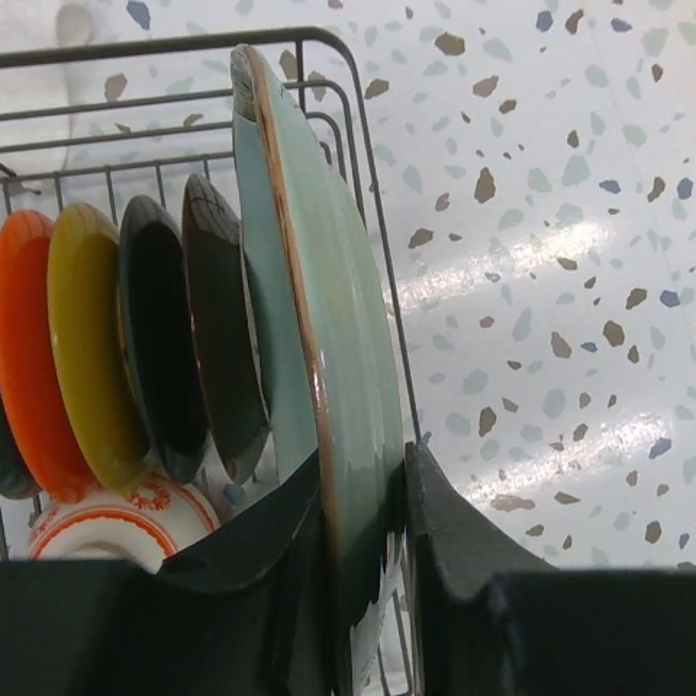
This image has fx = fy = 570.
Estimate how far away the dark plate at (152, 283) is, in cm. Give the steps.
True size ≈ 13.8 cm
Edge pixels: (138, 196), (180, 482)
Size in pixels = √((180 − 138)² + (482 − 196)²) = 289 px
Depth = focal length × true size / size in pixels = 570 × 13.8 / 289 = 27.2 cm
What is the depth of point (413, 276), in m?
0.389
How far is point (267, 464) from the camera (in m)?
0.375
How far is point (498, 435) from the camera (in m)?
0.393
